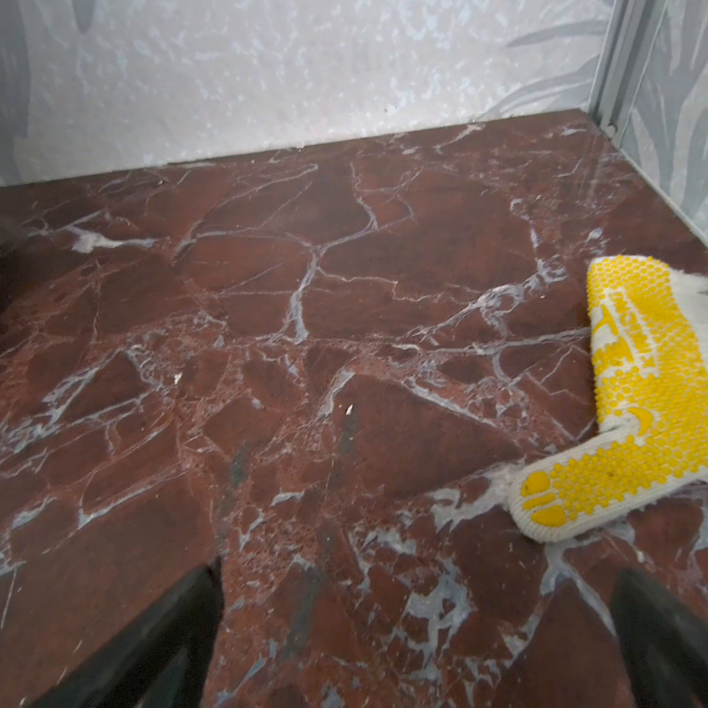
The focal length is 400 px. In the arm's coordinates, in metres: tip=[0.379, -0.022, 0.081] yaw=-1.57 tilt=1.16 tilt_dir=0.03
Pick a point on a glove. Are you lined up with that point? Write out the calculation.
Glove: pixel (674, 393)
Spot straight below the gripper: (418, 631)
Offset right in the image ~ 0.120 m
Offset up in the image ~ 0.083 m
Image right, in the arm's axes = (cos(yaw), sin(yaw)) = (cos(-1.57), sin(-1.57)) = (0.001, -1.000)
Image up, in the arm's axes = (-sin(yaw), cos(yaw)) = (1.000, 0.001)
Move = offset right * image right + offset up * image up = 0.120 * (0.001, -1.000) + 0.083 * (1.000, 0.001) = (0.083, -0.120) m
Target = tip + move = (0.379, -0.022) + (0.083, -0.120) = (0.462, -0.142) m
Length of the move = sqrt(0.083**2 + (-0.120)**2) = 0.146 m
Lined up (within 0.02 m)? 0.146 >= 0.02, so no
